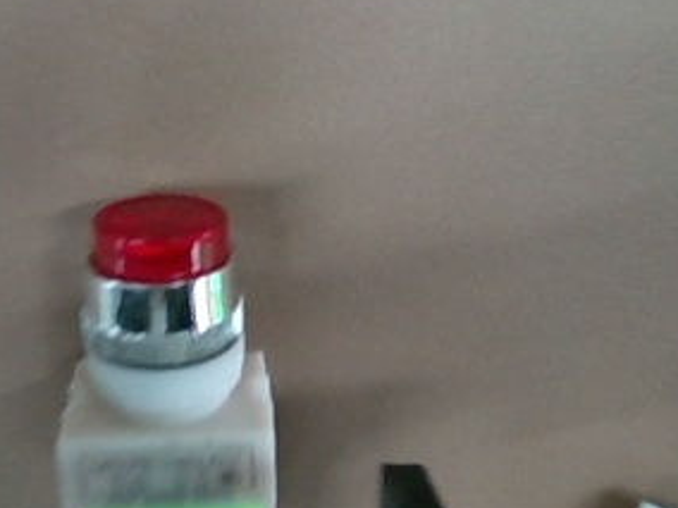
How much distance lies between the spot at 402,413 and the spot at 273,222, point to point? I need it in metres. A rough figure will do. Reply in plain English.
I get 0.05 metres.
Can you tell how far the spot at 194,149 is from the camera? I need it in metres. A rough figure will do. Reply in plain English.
0.16 metres, roughly.
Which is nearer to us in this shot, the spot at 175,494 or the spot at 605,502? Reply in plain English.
Should be the spot at 175,494.
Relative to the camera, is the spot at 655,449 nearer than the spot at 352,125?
Nope.
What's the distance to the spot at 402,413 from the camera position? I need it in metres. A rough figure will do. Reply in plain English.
It's 0.19 metres away.
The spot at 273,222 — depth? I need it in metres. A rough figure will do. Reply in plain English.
It's roughly 0.17 metres from the lens.
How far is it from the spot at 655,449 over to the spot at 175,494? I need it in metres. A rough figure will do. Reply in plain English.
It's about 0.10 metres.
